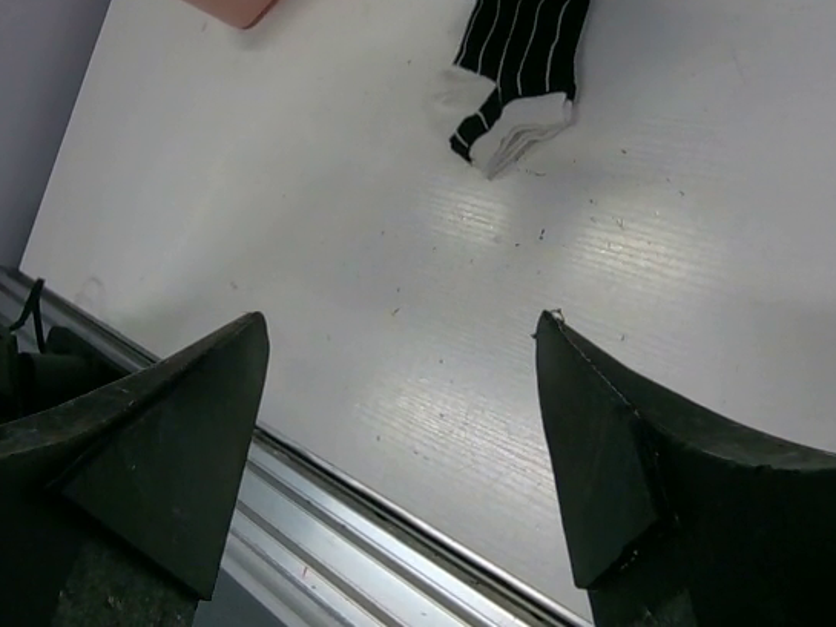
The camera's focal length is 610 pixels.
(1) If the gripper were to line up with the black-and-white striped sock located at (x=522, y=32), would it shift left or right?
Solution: right
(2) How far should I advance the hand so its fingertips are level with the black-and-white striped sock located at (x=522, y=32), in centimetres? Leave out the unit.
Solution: 26.4
